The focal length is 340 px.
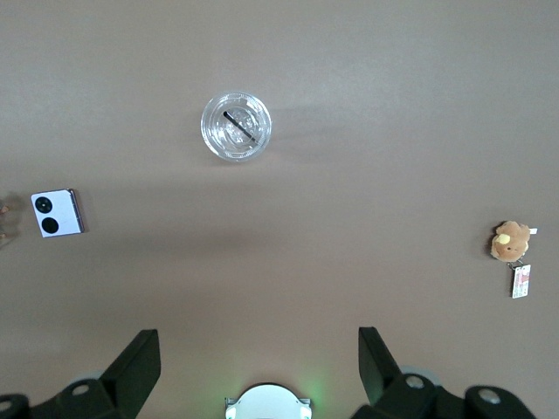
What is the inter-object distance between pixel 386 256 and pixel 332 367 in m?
0.272

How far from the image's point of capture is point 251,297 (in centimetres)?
68.3

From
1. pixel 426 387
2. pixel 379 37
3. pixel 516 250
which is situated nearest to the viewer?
pixel 426 387

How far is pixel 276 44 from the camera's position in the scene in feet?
1.886

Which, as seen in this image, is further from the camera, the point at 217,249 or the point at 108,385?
the point at 217,249

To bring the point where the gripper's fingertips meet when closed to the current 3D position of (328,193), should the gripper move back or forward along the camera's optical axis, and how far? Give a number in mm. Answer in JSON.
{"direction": "forward", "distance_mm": 470}

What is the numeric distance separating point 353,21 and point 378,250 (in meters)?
0.413

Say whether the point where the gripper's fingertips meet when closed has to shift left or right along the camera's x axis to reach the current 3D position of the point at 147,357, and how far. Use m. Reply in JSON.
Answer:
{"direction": "left", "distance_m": 0.044}

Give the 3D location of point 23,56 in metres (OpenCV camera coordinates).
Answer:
(-0.448, -0.268, 0.581)

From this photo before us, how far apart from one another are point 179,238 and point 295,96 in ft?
1.130

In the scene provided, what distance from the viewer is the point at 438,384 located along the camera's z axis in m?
0.729

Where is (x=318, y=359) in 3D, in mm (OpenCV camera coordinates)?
(78, 315, 715)

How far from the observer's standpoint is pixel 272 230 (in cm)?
65.0

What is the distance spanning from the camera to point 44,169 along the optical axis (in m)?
0.625

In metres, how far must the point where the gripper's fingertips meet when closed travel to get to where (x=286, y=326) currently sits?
0.563

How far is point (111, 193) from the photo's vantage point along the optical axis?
635mm

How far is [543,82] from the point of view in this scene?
0.586 meters

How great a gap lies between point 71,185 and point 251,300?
411mm

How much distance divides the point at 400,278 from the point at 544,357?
14.53 inches

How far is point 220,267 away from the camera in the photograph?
2.193 ft

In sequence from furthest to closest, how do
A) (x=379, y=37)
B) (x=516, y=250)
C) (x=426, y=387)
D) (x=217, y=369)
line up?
1. (x=217, y=369)
2. (x=516, y=250)
3. (x=379, y=37)
4. (x=426, y=387)

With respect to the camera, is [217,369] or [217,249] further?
[217,369]

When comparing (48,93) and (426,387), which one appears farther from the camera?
(48,93)

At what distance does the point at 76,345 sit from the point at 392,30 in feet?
2.858

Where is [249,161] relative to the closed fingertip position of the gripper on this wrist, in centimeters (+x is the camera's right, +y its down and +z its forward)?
(-4.8, -15.1, 45.6)

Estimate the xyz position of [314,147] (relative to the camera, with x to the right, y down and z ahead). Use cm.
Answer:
(5.9, -11.4, 61.4)

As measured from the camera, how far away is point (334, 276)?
67.2cm
